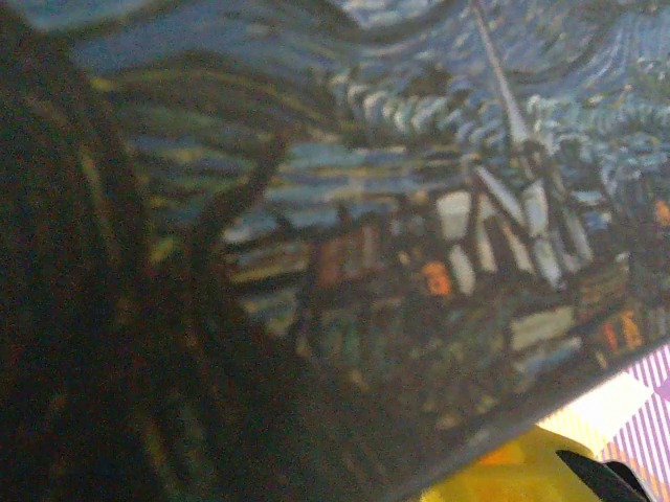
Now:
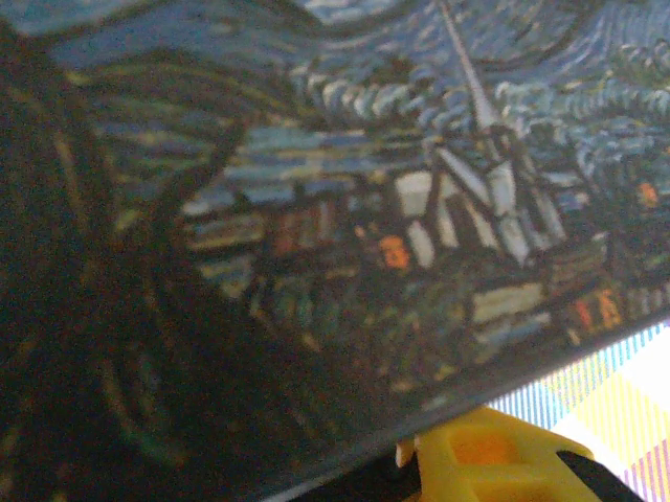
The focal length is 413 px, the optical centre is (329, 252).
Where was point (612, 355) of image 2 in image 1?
hidden
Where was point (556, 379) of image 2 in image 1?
hidden
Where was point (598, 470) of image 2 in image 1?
on the gripper
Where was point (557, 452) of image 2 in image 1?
on the gripper
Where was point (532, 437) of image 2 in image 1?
on the gripper
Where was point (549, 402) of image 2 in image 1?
hidden
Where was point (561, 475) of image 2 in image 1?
on the gripper
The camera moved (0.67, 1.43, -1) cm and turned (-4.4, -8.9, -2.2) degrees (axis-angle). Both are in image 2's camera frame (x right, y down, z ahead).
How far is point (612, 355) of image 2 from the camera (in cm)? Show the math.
In image 1: hidden, so can't triangulate
Estimated depth ≈ 56.9 cm
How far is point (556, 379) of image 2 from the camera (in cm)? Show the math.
In image 1: hidden, so can't triangulate
Estimated depth ≈ 60.7 cm
